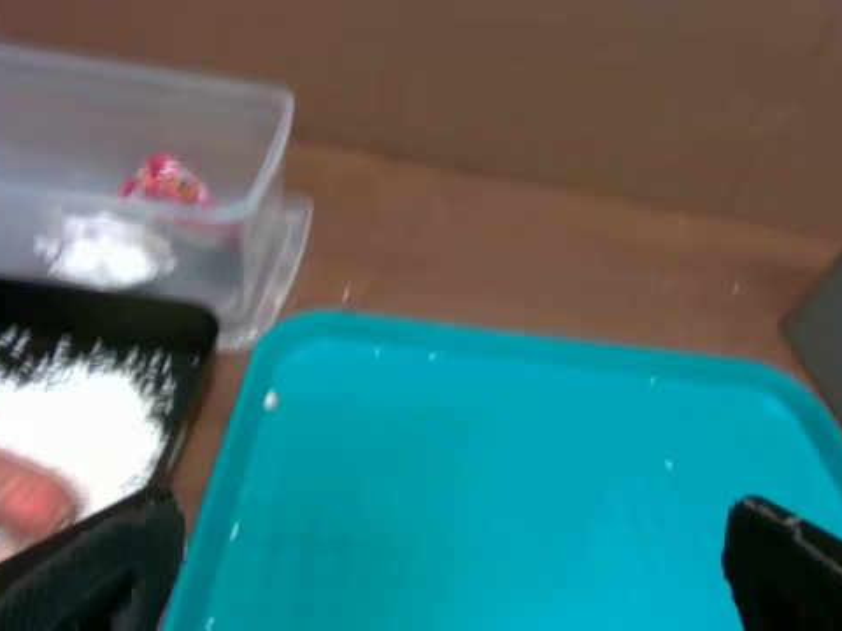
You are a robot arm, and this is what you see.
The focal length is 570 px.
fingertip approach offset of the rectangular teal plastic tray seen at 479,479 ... 19.2 cm
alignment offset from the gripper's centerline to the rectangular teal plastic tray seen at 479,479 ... 1.4 cm to the right / 16.5 cm down
